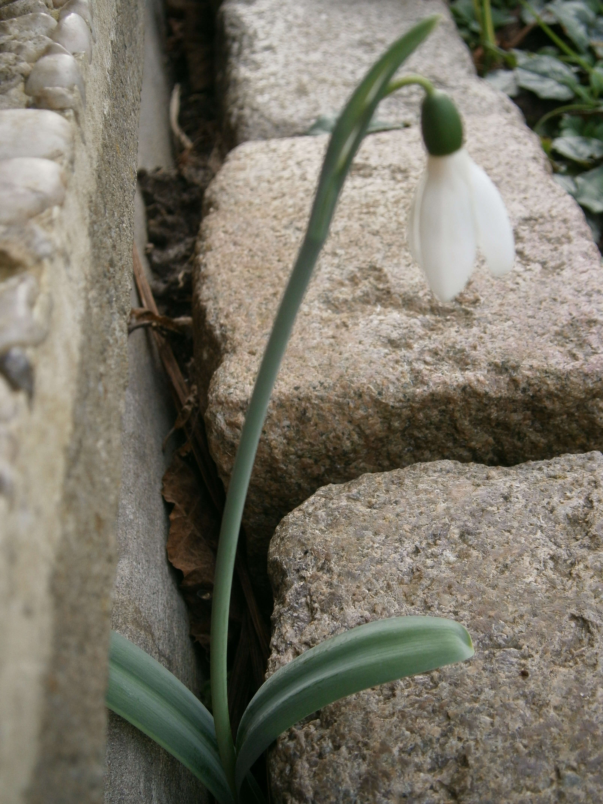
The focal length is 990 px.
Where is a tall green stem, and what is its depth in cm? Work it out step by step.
Pixel: (278, 341)
Edges: (233, 791), (424, 20)
Apparent size = sqrt((424 - 233)**2 + (791 - 20)**2) = 794 px
True size ~ 14.1 cm
Distance = focal length * true size / apparent size = 990 * 14.1 / 794 = 17.6 cm
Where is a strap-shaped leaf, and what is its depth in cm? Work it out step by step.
Pixel: (346, 674)
Edges: (238, 731), (458, 623)
Apparent size = sqrt((458 - 238)**2 + (731 - 623)**2) = 245 px
True size ~ 5.0 cm
Distance = focal length * true size / apparent size = 990 * 5.0 / 245 = 20.2 cm
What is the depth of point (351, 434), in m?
0.261
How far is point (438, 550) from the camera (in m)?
0.233
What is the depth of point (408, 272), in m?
0.290
